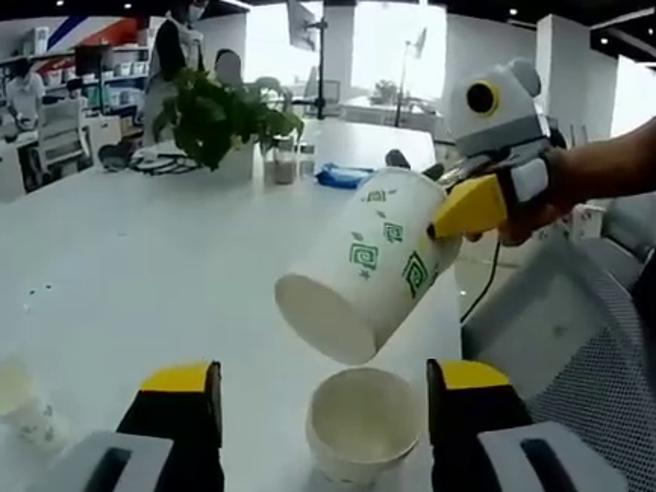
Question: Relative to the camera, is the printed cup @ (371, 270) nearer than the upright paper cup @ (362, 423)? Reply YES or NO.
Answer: YES

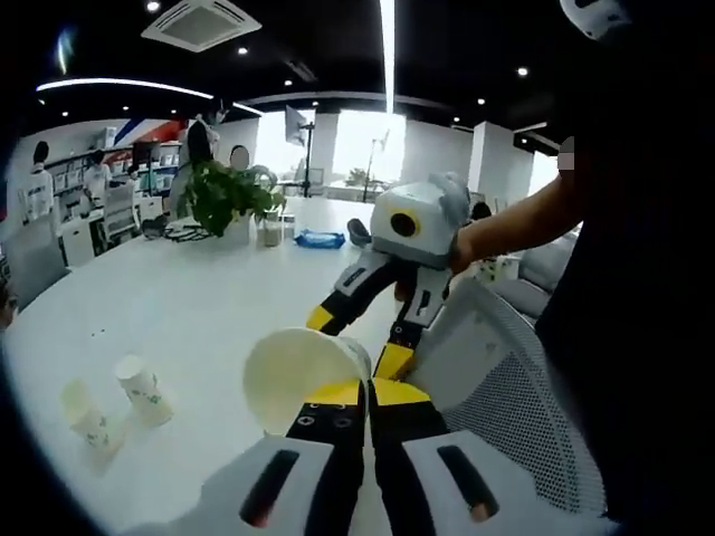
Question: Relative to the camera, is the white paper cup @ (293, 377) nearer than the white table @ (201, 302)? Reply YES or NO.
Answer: YES

